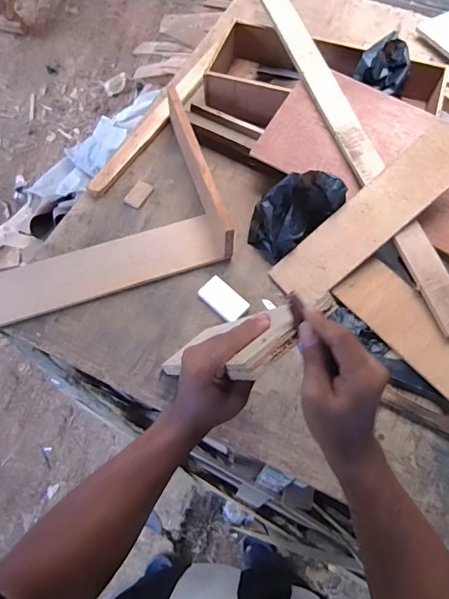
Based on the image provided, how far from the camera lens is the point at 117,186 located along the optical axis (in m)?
0.978

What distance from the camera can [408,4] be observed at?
4.075 feet

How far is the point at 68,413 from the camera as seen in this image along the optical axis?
1.633 meters

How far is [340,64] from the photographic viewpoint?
1.002m

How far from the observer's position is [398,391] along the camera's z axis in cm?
78.4

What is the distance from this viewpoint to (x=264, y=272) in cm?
89.0

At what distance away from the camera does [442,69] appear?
1019 millimetres

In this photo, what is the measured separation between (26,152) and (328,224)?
1.991 m

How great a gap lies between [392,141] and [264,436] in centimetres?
68.6

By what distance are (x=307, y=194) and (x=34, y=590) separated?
786 mm

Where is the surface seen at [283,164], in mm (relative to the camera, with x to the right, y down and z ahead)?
(130, -299, 911)

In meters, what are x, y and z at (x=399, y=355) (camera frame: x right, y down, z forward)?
(0.336, 0.108, 0.791)

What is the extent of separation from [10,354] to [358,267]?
5.004 feet

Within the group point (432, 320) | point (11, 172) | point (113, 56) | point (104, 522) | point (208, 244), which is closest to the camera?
point (104, 522)

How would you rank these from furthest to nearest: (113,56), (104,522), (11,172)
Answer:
(113,56) → (11,172) → (104,522)

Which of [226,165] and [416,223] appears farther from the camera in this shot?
[226,165]

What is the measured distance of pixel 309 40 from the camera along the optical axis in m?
0.962

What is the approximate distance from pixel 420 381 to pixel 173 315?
0.495m

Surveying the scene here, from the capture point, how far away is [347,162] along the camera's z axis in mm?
876

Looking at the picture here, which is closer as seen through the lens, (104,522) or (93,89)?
(104,522)

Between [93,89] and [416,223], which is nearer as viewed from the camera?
[416,223]

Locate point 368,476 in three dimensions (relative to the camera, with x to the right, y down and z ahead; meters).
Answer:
(0.130, 0.160, 0.371)

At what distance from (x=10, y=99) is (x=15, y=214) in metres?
0.830
